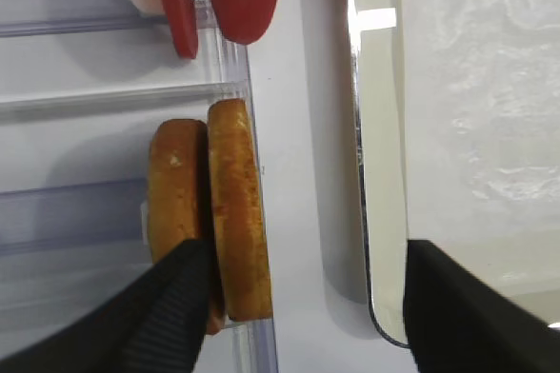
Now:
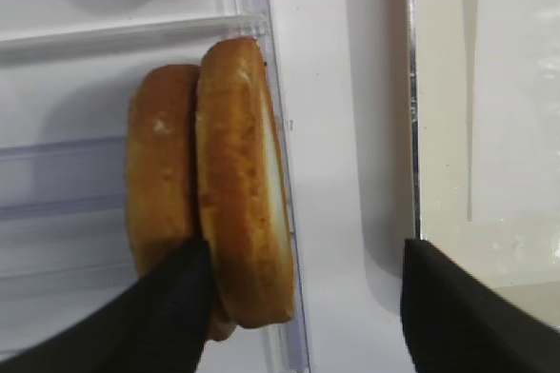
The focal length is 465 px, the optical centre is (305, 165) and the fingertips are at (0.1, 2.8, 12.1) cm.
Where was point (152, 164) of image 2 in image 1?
[169, 186]
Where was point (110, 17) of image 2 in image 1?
[118, 83]
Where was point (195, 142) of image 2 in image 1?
[209, 170]
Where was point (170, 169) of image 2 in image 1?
[183, 190]
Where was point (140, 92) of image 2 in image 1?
[156, 137]
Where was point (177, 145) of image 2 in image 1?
[187, 173]
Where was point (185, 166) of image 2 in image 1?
[193, 188]
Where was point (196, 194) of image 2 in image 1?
[209, 207]
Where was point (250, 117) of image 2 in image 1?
[249, 152]
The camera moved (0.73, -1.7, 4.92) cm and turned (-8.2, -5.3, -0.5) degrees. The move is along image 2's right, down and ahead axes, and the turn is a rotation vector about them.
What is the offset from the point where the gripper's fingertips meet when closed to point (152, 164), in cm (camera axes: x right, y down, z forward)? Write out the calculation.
Match in image 1: (169, 186)
Lens distortion: small
Corrected for the turn = (169, 186) rotated by (8.2, 5.3, 0.5) degrees = (214, 119)
Parallax in x = 214 - 152 = 62 px
Pixels from centre = 214 - 305 = -91 px
Depth = (focal length × move right - pixels from centre × move ahead) / parallax = (465 × 0.73 - (-91) × 4.92) / 62 = (339.45 - (-447.72)) / 62 = 787.17 / 62 = 12.7 cm
Right of the camera = (x - centre x) × depth / focal length = (152 - 305) × 12.7 / 465 = -4.2 cm
Down from the camera = (y - centre y) × depth / focal length = (164 - 165) × 12.7 / 465 = 0.0 cm
From the fingertips = (right, down, depth) - fingertips = (-4.2, 0.0, 12.7) - (0.1, 2.8, 12.1) = (-4.3, -2.8, 0.6) cm
Between the fingers? no
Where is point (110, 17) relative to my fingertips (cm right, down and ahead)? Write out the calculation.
Match in image 1: (118, 83)
Lens distortion: small
Corrected for the turn = (118, 83) rotated by (8.2, 5.3, 0.5) degrees = (162, 15)
Parallax in x = 162 - 110 = 52 px
Pixels from centre = 162 - 305 = -143 px
Depth = (focal length × move right - pixels from centre × move ahead) / parallax = (465 × 0.73 - (-143) × 4.92) / 52 = (339.45 - (-703.56)) / 52 = 1043.01 / 52 = 20.1 cm
Right of the camera = (x - centre x) × depth / focal length = (110 - 305) × 20.1 / 465 = -8.4 cm
Down from the camera = (y - centre y) × depth / focal length = (17 - 165) × 20.1 / 465 = -6.4 cm
From the fingertips = (right, down, depth) - fingertips = (-8.4, -6.4, 20.1) - (0.1, 2.8, 12.1) = (-8.5, -9.2, 8.0) cm
Between the fingers? no
